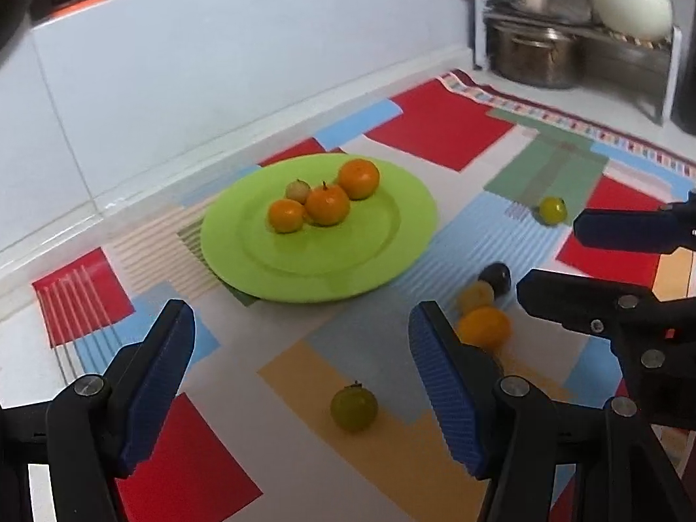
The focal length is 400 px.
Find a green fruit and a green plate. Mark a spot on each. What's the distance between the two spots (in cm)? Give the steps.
Green fruit: at (354, 406), depth ~ 21.0 cm
Green plate: at (320, 271), depth ~ 33.1 cm
Gap in the image plane ~ 6.3 cm
Depth gap = 33.1 - 21.0 = 12.1 cm
Straight-line distance = sqrt(gap in the image plane**2 + depth gap**2) = sqrt(6.3**2 + 12.1**2) = 13.6 cm
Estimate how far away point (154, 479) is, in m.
0.195
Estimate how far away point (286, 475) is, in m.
0.197
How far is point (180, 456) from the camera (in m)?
0.210
